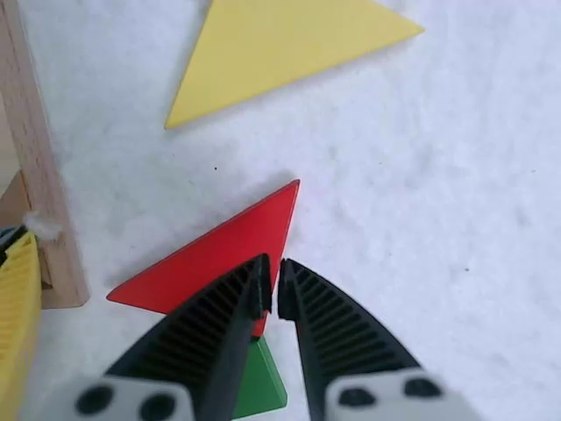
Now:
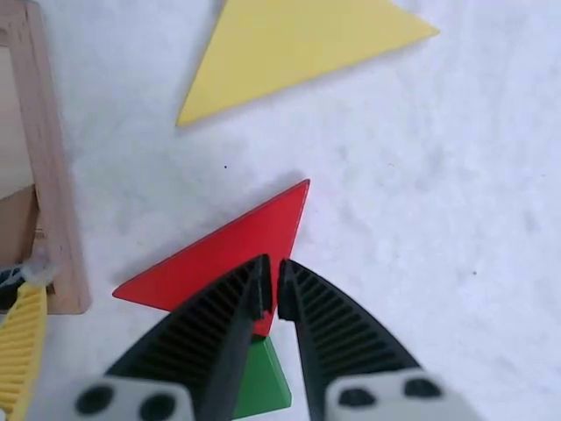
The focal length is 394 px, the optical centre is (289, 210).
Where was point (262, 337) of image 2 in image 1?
[257, 337]
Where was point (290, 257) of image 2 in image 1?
[284, 257]
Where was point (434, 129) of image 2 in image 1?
[422, 127]
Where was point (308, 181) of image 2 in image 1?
[298, 181]
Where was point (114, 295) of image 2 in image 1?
[108, 298]
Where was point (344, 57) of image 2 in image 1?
[331, 57]
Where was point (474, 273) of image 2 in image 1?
[467, 270]
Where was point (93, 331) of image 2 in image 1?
[88, 334]
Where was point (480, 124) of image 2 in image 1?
[469, 121]
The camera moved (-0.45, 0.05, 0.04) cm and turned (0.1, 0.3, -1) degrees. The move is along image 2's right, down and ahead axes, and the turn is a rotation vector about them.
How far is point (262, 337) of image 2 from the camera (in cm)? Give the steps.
Same point in image 1: (257, 337)
Lens distortion: small
Corrected for the turn = (257, 337) rotated by (-0.1, -0.3, 1) degrees = (253, 337)
Parallax in x = 253 - 262 = -9 px, too small to triangulate
Depth by eye: about 16.9 cm
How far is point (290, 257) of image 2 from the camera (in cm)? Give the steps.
Same point in image 1: (284, 257)
Lens distortion: small
Corrected for the turn = (284, 257) rotated by (-0.1, -0.3, 1) degrees = (281, 258)
Parallax in x = 281 - 290 = -9 px, too small to triangulate
Depth by eye: about 16.4 cm
